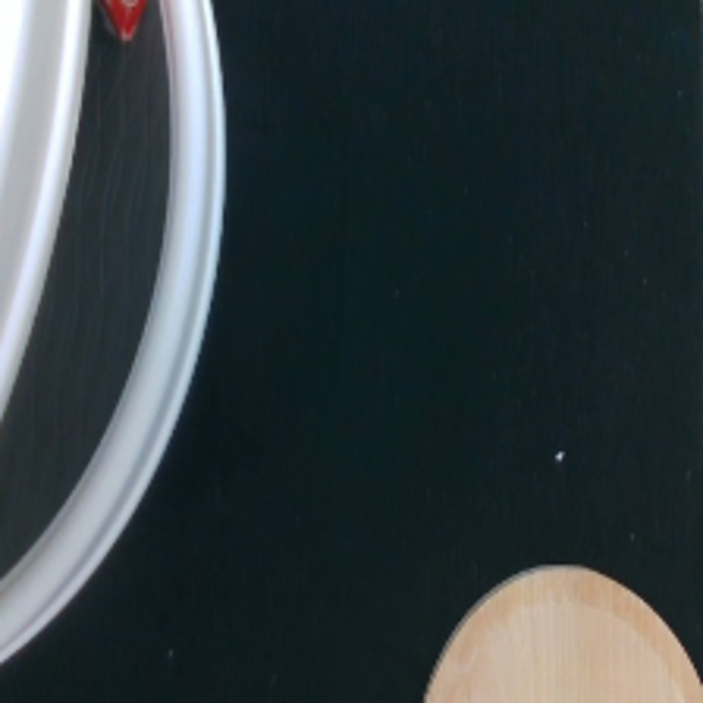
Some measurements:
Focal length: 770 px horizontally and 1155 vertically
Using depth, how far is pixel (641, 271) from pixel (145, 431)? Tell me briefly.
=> Around 20.6 cm, point to point.
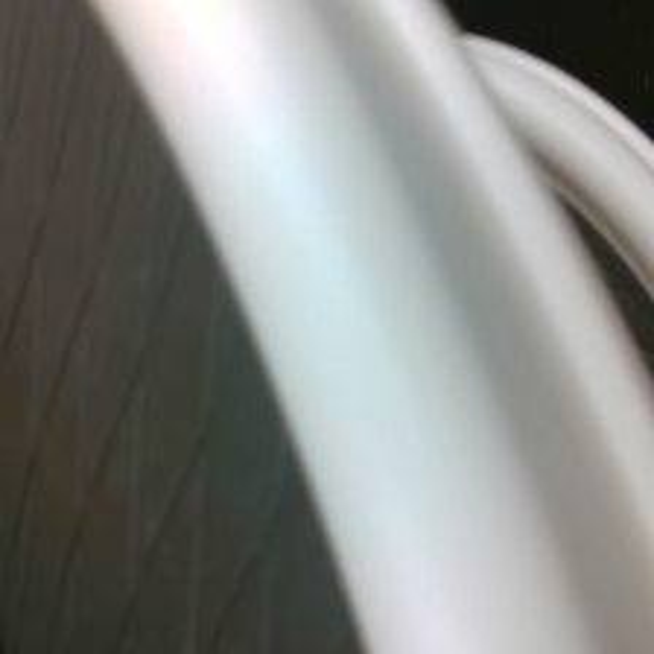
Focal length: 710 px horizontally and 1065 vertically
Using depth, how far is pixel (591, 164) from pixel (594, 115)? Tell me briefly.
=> Around 1.0 cm, point to point.
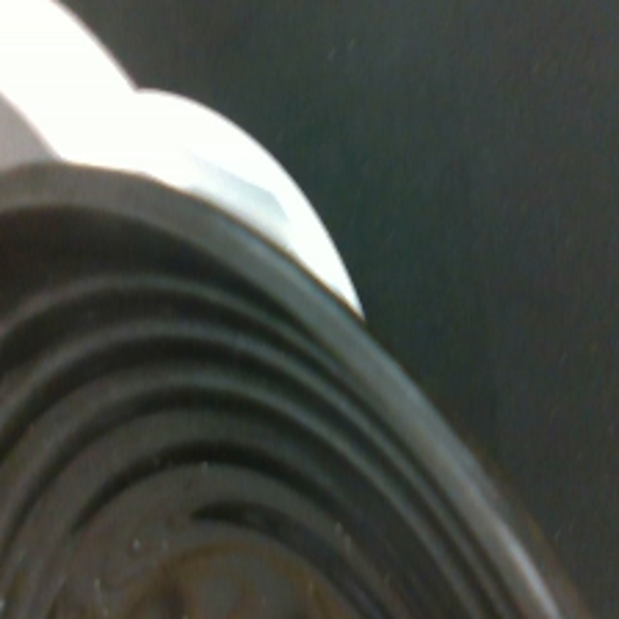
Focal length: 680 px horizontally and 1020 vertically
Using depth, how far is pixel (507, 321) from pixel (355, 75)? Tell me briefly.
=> Around 11.6 cm, point to point.
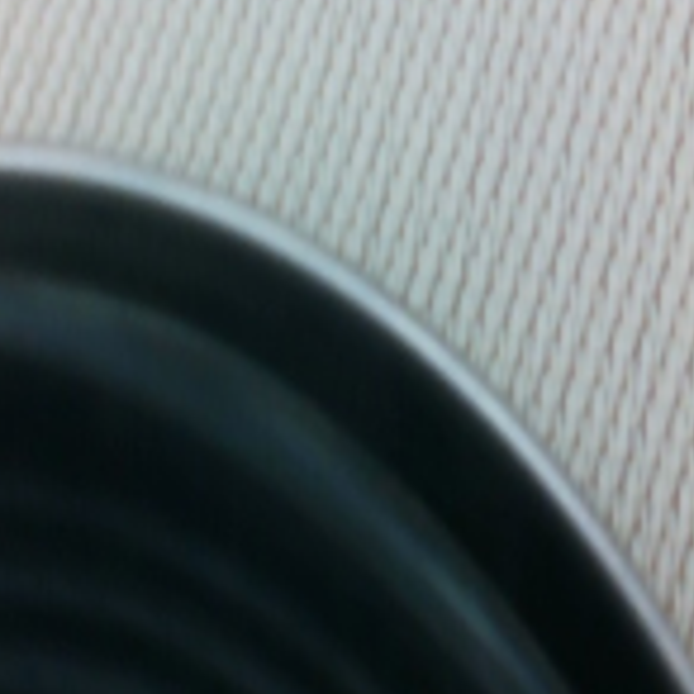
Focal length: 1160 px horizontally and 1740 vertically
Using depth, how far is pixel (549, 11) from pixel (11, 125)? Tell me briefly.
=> Around 6.0 cm, point to point.
